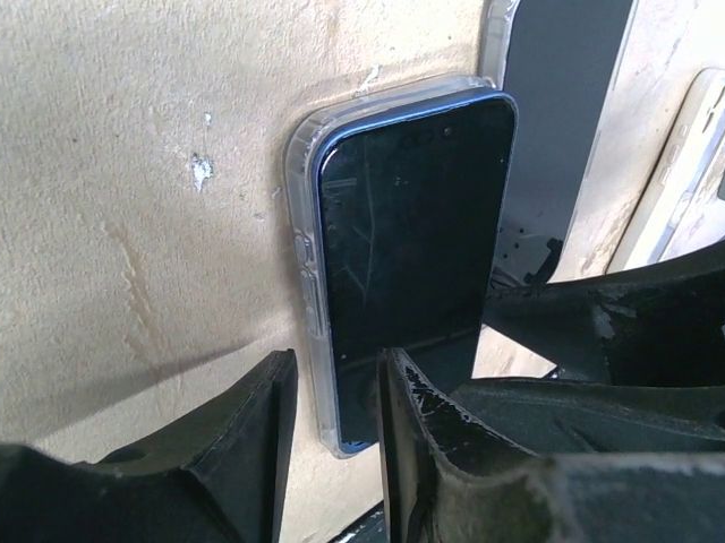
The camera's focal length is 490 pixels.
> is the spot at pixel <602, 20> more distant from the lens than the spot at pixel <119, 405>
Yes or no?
Yes
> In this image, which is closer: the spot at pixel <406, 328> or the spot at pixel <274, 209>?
The spot at pixel <274, 209>
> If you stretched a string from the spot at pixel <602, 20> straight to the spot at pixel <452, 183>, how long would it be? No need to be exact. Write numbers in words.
Nine centimetres
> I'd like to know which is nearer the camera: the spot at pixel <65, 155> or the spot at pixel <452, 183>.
The spot at pixel <65, 155>
